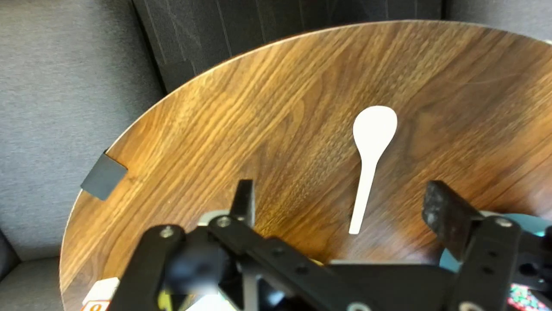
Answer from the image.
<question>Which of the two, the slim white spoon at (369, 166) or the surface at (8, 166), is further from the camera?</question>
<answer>The surface at (8, 166).</answer>
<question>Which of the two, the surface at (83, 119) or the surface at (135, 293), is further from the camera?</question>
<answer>The surface at (83, 119).</answer>
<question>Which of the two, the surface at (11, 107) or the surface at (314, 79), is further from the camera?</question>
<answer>The surface at (11, 107).</answer>
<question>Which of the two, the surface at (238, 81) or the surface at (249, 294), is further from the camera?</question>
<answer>The surface at (238, 81).</answer>
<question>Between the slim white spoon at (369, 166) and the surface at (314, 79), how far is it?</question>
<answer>About 9.9 centimetres.</answer>
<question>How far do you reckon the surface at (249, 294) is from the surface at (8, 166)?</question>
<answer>About 129.9 centimetres.</answer>
